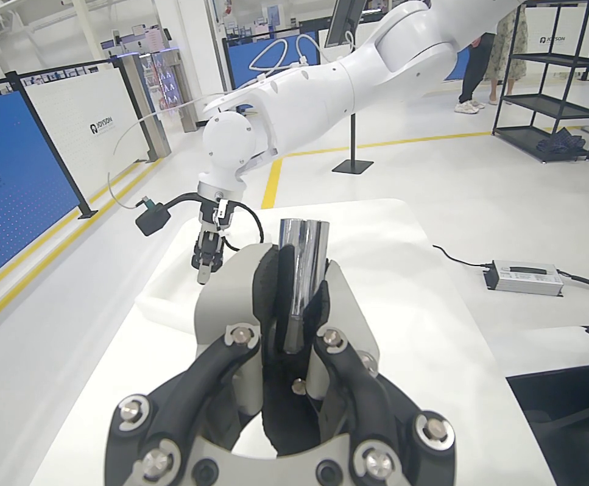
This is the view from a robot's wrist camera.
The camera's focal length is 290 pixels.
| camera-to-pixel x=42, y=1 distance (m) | 4.28 |
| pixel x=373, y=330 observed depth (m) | 0.44 |
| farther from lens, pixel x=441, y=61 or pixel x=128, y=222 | pixel x=128, y=222 |
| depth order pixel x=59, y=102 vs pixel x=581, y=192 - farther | pixel x=59, y=102 |
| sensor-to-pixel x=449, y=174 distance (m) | 2.38 |
